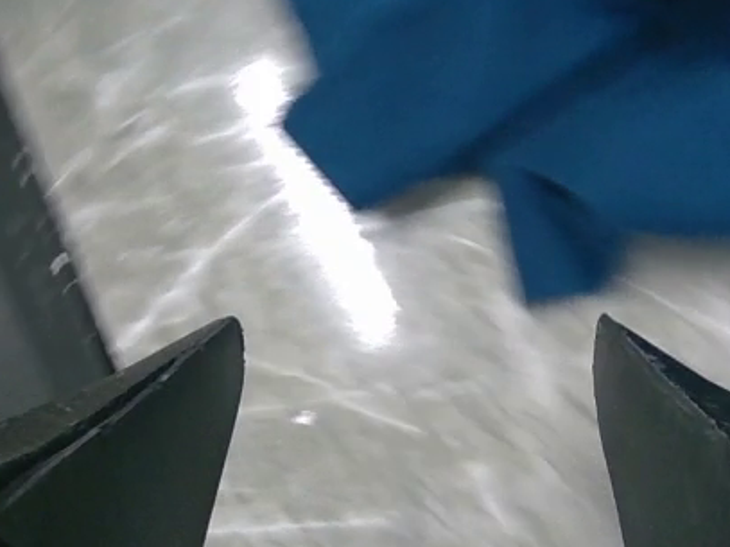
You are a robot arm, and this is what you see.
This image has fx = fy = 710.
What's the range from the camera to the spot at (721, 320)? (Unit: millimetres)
The depth is 264 mm.
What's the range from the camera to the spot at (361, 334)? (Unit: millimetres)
The depth is 312 mm.
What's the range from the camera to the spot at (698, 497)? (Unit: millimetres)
The depth is 84 mm.
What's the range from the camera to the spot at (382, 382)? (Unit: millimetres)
The depth is 307 mm.
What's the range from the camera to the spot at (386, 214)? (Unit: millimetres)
The depth is 314 mm.
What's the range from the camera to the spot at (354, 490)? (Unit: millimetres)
The depth is 305 mm.
